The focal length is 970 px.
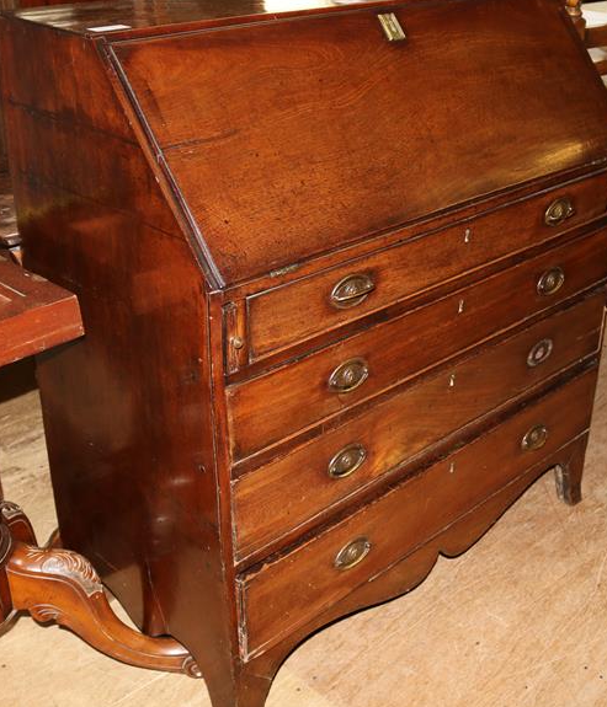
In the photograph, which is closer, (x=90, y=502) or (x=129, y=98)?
(x=129, y=98)

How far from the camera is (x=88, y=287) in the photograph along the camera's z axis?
175 centimetres

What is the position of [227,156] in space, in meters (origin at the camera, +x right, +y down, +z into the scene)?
(-0.12, -0.31, 1.54)

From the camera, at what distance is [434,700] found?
2.09m

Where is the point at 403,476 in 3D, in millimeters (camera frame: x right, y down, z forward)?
(209, 258, 2037)

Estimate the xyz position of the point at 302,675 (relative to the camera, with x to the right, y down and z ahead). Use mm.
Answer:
(-3, 714, 2162)

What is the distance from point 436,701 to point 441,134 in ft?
3.89

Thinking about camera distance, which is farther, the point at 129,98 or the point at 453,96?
the point at 453,96

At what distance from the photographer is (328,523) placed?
6.22ft

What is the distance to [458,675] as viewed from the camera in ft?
7.06

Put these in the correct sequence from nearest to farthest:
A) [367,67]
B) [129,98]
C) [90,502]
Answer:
[129,98], [367,67], [90,502]

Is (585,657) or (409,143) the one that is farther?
(585,657)

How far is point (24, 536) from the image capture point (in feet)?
7.02

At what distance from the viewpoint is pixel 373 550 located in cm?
204

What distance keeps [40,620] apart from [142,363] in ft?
2.16

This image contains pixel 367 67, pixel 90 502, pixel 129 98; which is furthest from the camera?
pixel 90 502

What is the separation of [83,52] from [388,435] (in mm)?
918

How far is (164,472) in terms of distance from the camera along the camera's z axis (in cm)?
177

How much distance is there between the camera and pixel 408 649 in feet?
7.30

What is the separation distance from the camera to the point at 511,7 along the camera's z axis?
6.87ft

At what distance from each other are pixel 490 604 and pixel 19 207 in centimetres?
143

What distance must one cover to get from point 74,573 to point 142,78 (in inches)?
39.6

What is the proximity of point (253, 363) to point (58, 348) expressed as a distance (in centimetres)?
55
